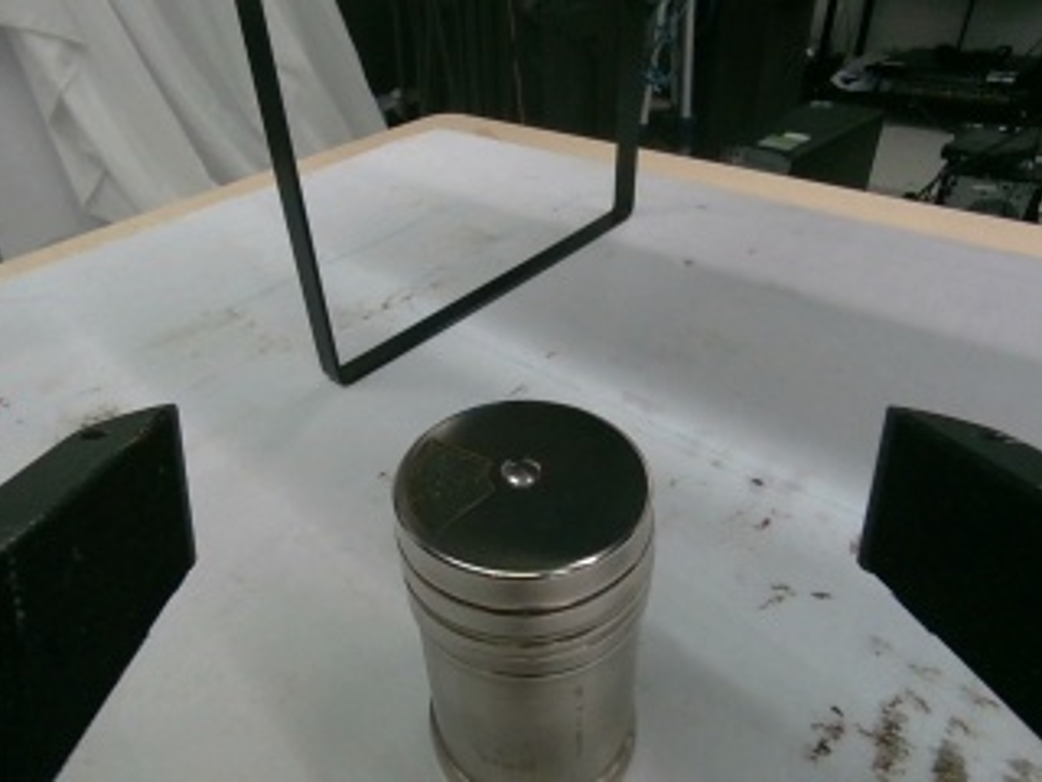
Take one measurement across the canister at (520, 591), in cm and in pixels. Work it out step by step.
Real size ≈ 3.7 cm
Edge pixels: (408, 591), (646, 591)
Apparent size = 646 - 408 = 238 px
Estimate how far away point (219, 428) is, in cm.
25.7
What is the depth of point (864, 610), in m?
0.17
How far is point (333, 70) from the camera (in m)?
1.76
